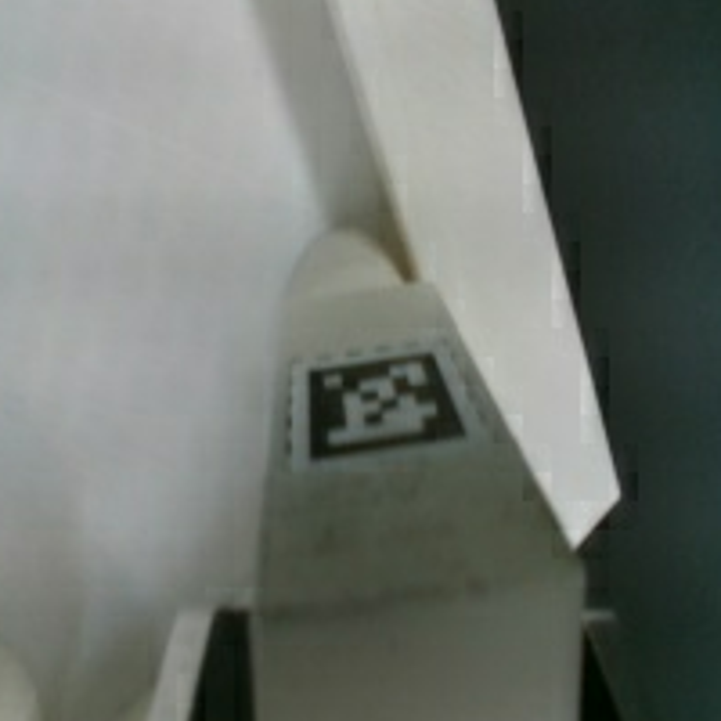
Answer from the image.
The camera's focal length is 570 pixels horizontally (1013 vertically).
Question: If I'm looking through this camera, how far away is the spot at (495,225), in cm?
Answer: 12.1 cm

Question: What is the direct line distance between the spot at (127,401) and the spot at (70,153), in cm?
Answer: 3.6 cm

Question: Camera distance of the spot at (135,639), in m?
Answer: 0.155 m

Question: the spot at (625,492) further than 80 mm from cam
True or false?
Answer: true

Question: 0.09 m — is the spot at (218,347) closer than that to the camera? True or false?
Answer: false

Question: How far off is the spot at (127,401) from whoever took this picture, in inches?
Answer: 5.7 in

